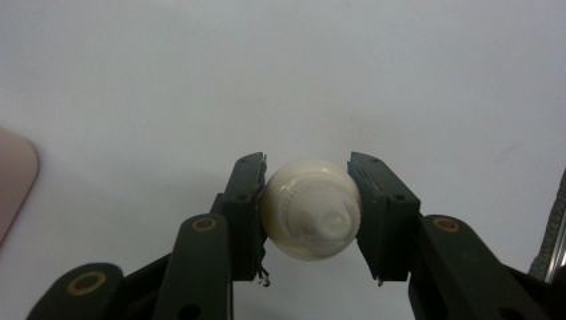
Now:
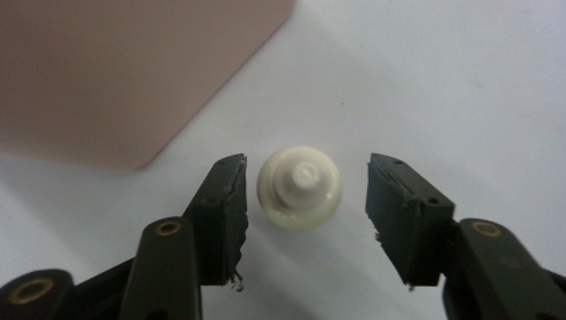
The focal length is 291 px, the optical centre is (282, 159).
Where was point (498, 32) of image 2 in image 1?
[241, 127]
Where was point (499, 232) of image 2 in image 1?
on the gripper
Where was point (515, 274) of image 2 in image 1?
on the gripper
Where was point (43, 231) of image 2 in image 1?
out of view
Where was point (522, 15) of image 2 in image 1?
[259, 103]
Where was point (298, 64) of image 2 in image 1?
[61, 219]
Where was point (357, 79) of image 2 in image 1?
[120, 216]
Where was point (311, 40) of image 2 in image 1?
[68, 190]
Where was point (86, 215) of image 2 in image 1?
out of view
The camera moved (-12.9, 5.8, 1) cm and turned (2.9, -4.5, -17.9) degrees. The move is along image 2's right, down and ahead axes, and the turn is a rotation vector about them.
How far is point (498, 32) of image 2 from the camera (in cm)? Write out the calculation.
In image 1: (241, 127)
Lens distortion: small
Corrected for the turn = (241, 127) rotated by (-2.9, 4.5, 17.9) degrees = (273, 134)
Disparity in x = 273 − 498 = -225 px
Pixels from centre = 273 − 282 = -9 px
Depth = (focal length × move right − pixels from centre × move ahead) / disparity = (291 × (-12.9) − (-9) × 1) / (-225) = (-3753.9 − (-9)) / (-225) = -3744.9 / (-225) = 16.6 cm
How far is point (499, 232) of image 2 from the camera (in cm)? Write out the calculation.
In image 1: it moves with the camera, so can't triangulate
Depth ≈ 6.5 cm
